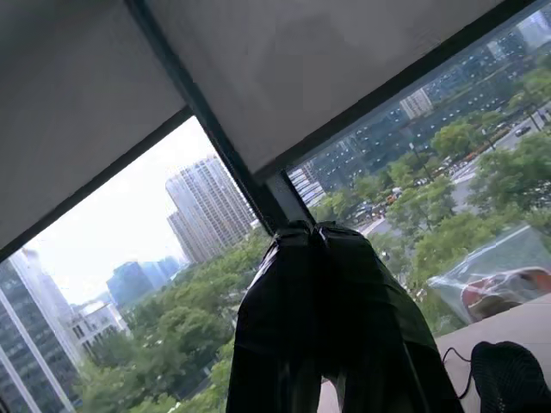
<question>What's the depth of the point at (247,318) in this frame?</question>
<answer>0.064 meters</answer>
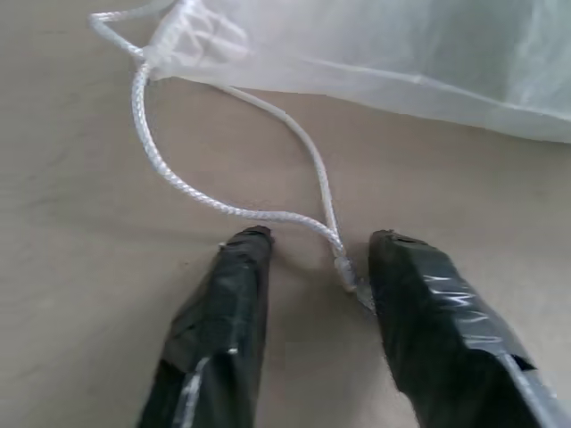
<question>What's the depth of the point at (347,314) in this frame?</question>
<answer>0.092 meters</answer>
